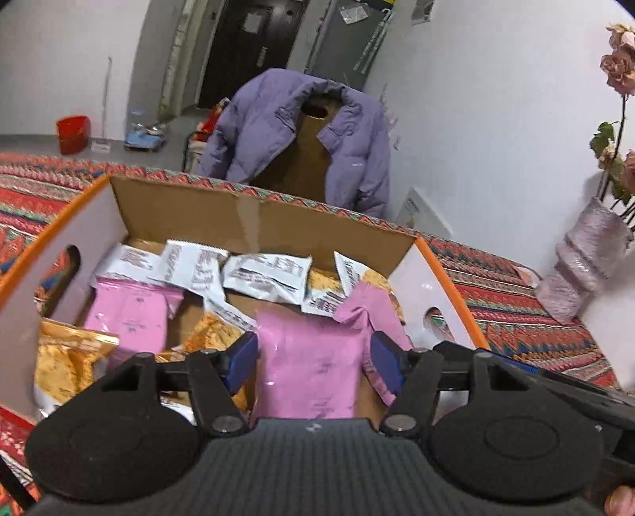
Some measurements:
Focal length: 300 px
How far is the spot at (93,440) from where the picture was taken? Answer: Around 0.042 meters.
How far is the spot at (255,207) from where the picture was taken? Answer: Around 0.265 meters.
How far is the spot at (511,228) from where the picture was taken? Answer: Around 0.749 meters.
